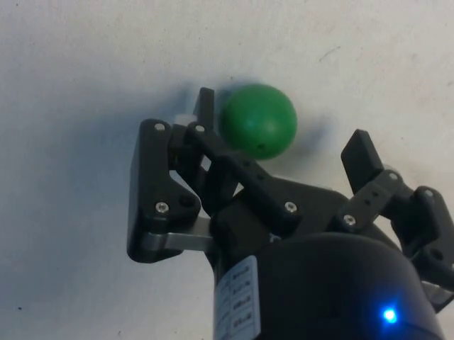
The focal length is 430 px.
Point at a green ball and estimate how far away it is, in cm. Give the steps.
Location: (259, 120)
Endpoints: (224, 104), (294, 136)
Span in pixels = sqrt((294 - 224)^2 + (136 - 104)^2) = 77 px
Real span ≈ 4.3 cm
Distance from the camera = focal length * real span / span in pixels = 430 * 4.3 / 77 = 24.0 cm
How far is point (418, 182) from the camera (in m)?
0.309
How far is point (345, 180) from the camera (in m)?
0.302
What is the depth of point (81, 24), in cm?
22.5
